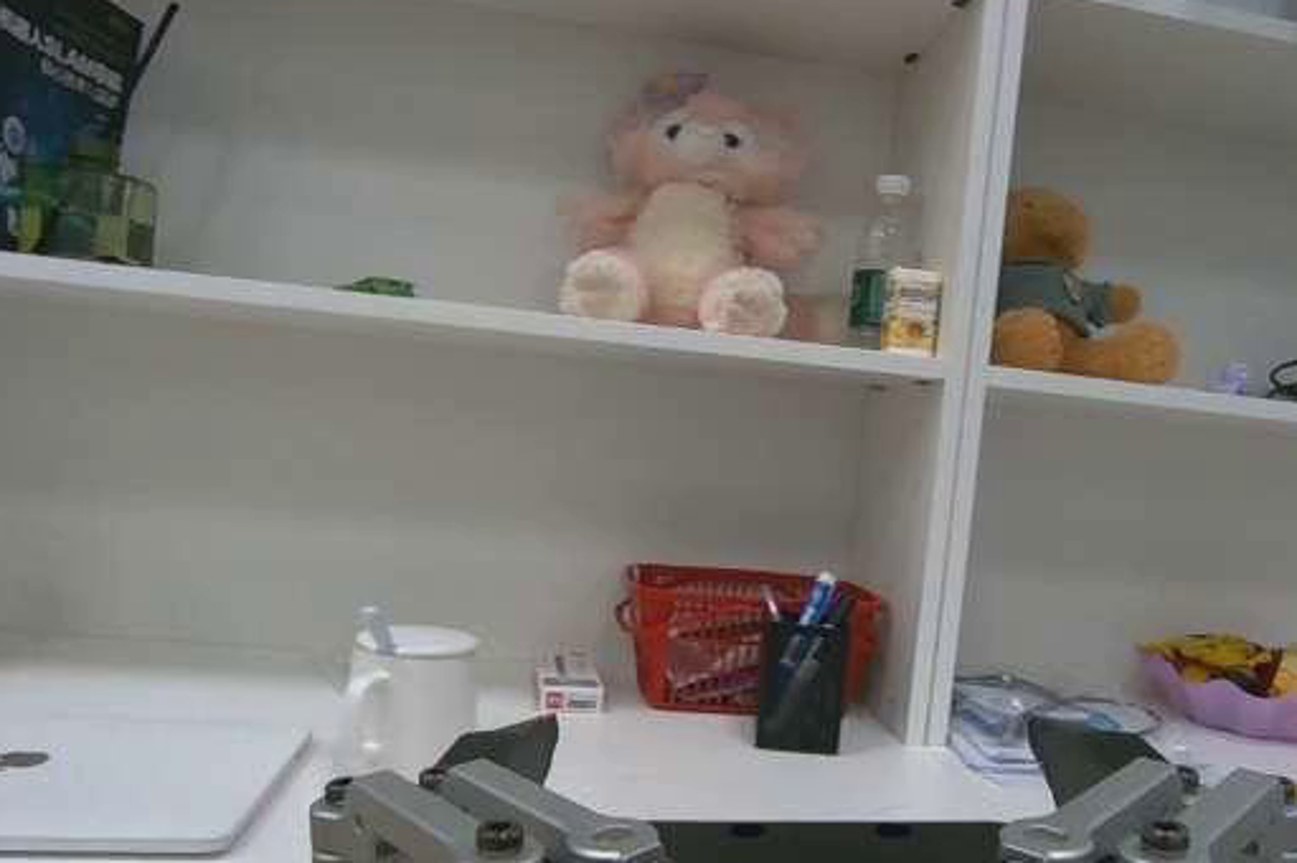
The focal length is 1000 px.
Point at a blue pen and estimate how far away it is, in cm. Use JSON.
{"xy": [816, 600], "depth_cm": 89.2}
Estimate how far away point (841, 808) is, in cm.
72.8
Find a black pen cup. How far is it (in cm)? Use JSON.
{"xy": [798, 686], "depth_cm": 84.4}
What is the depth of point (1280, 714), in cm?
101.5
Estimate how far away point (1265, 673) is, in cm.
110.0
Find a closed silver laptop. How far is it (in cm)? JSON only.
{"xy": [100, 780], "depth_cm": 61.0}
